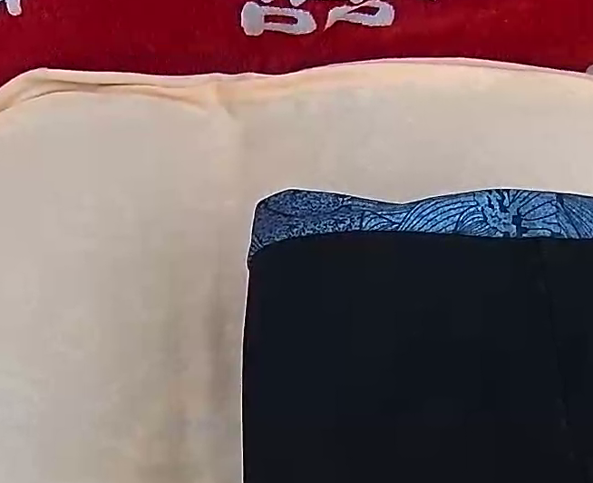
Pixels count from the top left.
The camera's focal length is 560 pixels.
**Question:** If I'm looking through this camera, how far away is the spot at pixel (406, 315)? Tell me briefly.
**Answer:** Close to 11.2 inches.

**Question:** Is the spot at pixel (121, 339) more remote from the camera than the spot at pixel (320, 154)? (Y/N)
**Answer:** N

**Question:** Which is closer: the spot at pixel (156, 17), the spot at pixel (469, 221)? Tell me briefly.
**Answer:** The spot at pixel (469, 221) is closest.

**Question:** Work out how far the spot at pixel (139, 127) is from the camera's viewpoint. Tell me briefly.
**Answer:** The camera is 18.9 inches from the spot at pixel (139, 127).

